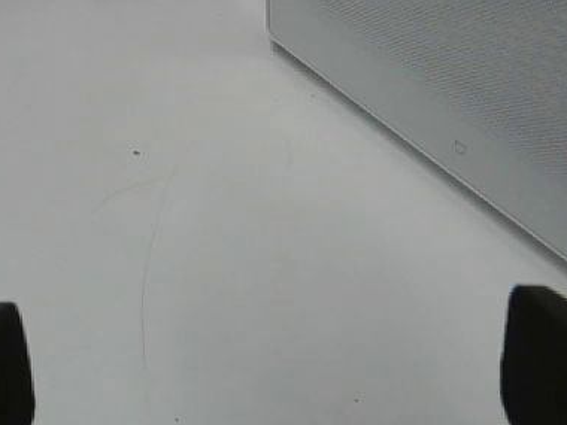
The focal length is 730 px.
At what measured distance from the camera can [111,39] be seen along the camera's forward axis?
564mm

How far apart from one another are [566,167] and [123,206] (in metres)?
0.26

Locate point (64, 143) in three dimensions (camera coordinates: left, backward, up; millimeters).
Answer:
(149, -497, 47)

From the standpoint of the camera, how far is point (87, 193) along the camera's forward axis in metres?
0.47

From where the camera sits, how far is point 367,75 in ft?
1.53

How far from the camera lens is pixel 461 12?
0.37 m

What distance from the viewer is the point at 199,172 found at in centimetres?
48.1

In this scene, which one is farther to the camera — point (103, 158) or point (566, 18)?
point (103, 158)

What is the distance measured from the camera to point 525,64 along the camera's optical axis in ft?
1.17

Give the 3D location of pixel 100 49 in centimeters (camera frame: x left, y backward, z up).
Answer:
(14.0, -55.7, 12.5)

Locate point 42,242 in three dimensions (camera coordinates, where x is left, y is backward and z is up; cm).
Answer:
(14.7, -44.8, -1.8)

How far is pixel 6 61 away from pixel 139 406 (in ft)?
0.99

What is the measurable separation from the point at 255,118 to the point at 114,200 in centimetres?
11.4

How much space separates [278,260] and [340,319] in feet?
0.17

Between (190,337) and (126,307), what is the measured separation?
43 mm

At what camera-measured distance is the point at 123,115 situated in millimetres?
513

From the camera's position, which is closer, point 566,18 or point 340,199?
point 566,18

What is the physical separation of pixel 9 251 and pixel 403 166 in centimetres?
25.2

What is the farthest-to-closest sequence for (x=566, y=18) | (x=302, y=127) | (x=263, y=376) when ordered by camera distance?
(x=302, y=127), (x=263, y=376), (x=566, y=18)

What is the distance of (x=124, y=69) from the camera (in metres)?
0.54

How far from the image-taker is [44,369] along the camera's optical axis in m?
0.40

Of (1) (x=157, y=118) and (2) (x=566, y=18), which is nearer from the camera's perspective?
(2) (x=566, y=18)

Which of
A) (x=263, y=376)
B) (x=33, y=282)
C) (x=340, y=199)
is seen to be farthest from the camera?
(x=340, y=199)
